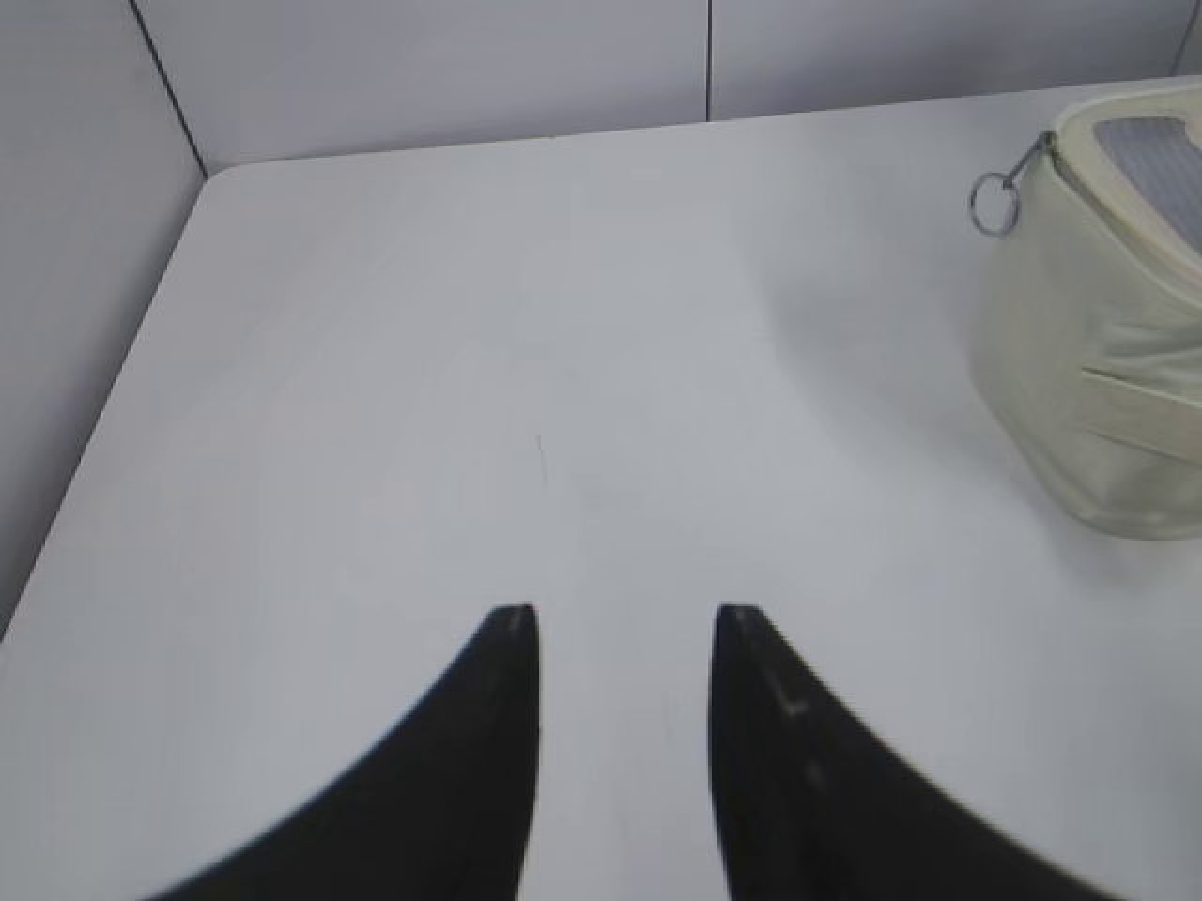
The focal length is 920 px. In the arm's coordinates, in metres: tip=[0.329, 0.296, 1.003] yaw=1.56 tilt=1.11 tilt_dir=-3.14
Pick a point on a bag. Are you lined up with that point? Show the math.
Bag: pixel (1109, 359)
Going straight down, the gripper lands: below the image
Error right in the image ≈ 0.192 m
Error up in the image ≈ 0.212 m
Image right, in the arm's axes = (cos(yaw), sin(yaw)) = (cos(1.56), sin(1.56)) = (0.011, 1.000)
Image up, in the arm's axes = (-sin(yaw), cos(yaw)) = (-1.000, 0.011)
Move = error right * image right + error up * image up = 0.192 * (0.011, 1.000) + 0.212 * (-1.000, 0.011) = (-0.210, 0.194) m
New position = tip + move = (0.329, 0.296) + (-0.210, 0.194) = (0.119, 0.490) m
Length of the move = sqrt((-0.210)^2 + 0.194^2) = 0.286 m
Lined up (within 0.02 m)? 0.286 >= 0.02, so no
